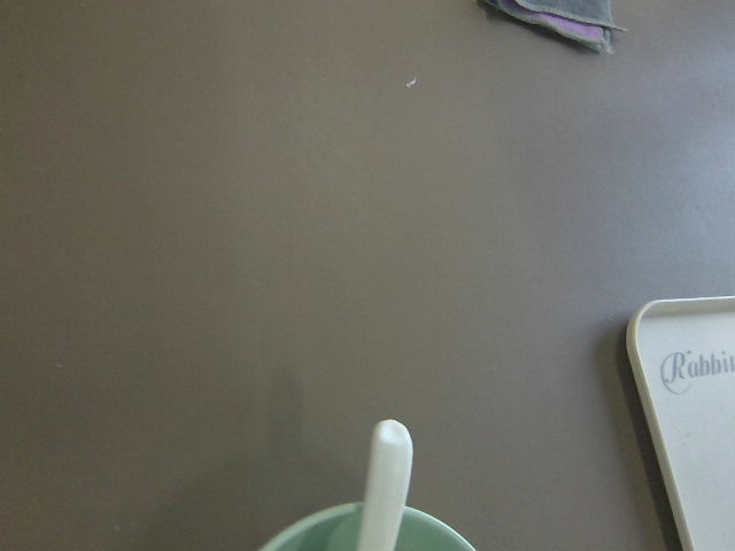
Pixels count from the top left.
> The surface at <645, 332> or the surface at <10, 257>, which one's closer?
The surface at <10, 257> sits closer.
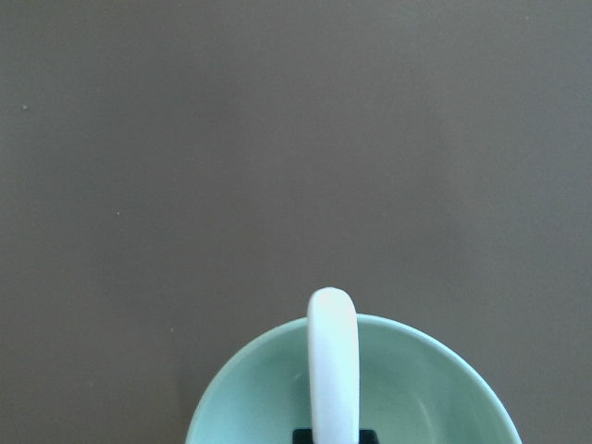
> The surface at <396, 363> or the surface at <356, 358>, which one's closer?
The surface at <356, 358> sits closer.
